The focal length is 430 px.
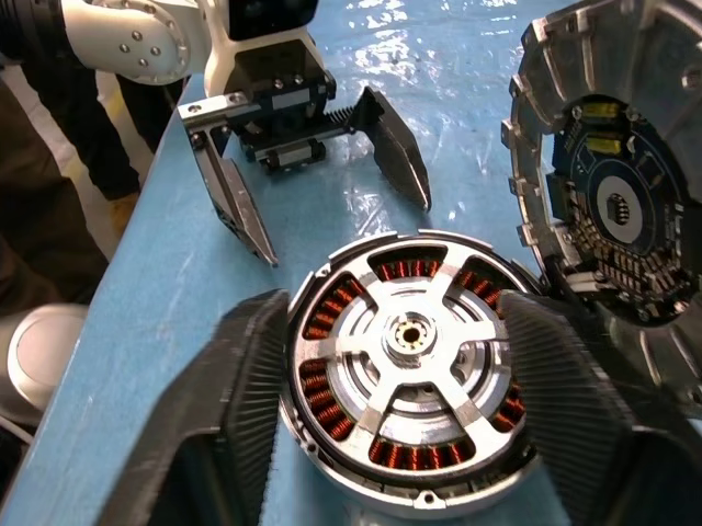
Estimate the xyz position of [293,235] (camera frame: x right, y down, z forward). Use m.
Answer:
(-0.028, -0.016, 0.223)

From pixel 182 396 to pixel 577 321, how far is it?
0.231ft

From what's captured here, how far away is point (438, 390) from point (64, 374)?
16.3cm

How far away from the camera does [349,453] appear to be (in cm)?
11.8

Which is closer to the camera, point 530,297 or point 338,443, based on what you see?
point 530,297

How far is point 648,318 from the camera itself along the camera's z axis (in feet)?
0.338

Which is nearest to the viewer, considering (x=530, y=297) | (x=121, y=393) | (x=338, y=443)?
(x=530, y=297)

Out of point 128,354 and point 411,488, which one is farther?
point 128,354

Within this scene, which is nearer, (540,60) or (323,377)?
(540,60)

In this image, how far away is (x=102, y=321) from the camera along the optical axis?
8.02 inches

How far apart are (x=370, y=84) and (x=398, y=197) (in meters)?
0.123

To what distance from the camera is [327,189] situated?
0.791ft

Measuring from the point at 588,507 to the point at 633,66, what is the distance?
0.265 ft

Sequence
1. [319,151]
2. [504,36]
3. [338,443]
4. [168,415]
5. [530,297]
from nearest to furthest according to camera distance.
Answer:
1. [168,415]
2. [530,297]
3. [338,443]
4. [319,151]
5. [504,36]

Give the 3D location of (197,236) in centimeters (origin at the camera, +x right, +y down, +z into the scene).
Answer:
(-8.1, -1.6, 23.1)

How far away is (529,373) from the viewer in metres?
0.091

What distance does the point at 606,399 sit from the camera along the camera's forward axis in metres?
0.064

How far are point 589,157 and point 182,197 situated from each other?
21.3 centimetres

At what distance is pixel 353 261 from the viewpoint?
15.6 cm

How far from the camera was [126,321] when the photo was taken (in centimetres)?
20.2

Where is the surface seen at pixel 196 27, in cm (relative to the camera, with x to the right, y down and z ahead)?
(-9.2, -14.3, 25.8)

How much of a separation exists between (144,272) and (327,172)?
112 mm

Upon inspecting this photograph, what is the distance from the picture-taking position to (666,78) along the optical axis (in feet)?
0.254
